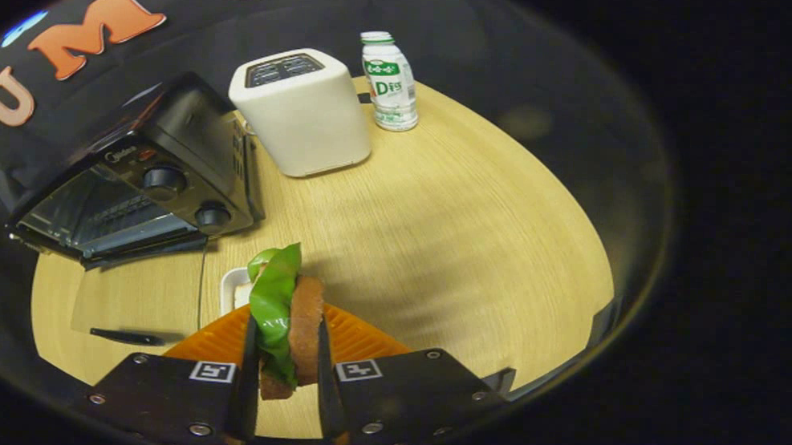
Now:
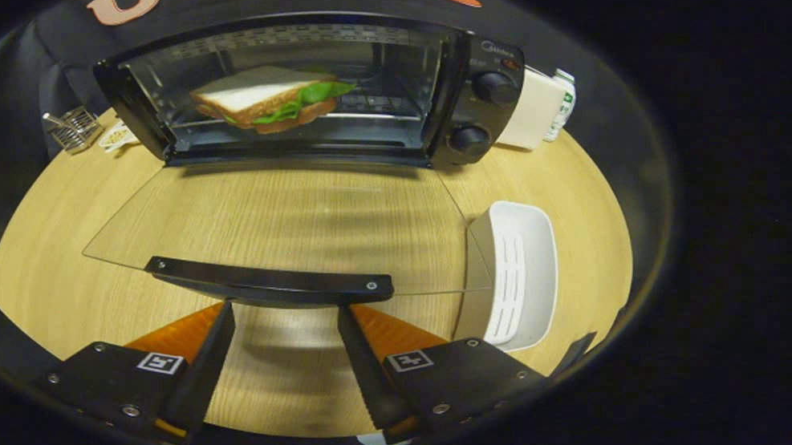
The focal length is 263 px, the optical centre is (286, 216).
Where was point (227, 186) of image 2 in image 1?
[120, 276]
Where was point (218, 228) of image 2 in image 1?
[118, 308]
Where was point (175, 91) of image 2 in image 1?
[62, 221]
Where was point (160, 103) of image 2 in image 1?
[56, 234]
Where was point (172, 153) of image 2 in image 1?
[85, 260]
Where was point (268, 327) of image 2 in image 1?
hidden
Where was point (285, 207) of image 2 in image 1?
[144, 288]
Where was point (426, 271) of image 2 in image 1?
hidden
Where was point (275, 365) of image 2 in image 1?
hidden
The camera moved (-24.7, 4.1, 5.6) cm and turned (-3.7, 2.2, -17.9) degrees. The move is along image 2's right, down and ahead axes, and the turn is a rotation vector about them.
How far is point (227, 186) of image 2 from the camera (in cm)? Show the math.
Same point in image 1: (120, 276)
Lens distortion: too large to triangulate
Estimated depth ≈ 31.3 cm
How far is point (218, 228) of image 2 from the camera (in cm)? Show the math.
Same point in image 1: (118, 308)
Lens distortion: too large to triangulate
Estimated depth ≈ 28.0 cm
